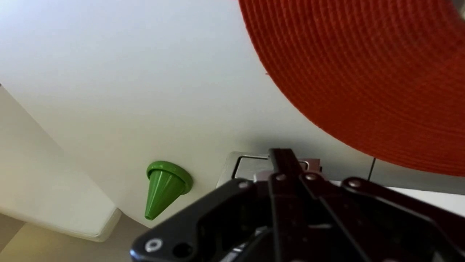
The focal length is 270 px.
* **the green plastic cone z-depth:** 0.365 meters.
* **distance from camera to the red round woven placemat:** 0.194 meters.
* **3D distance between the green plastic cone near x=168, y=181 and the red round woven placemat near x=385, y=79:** 0.284 meters.
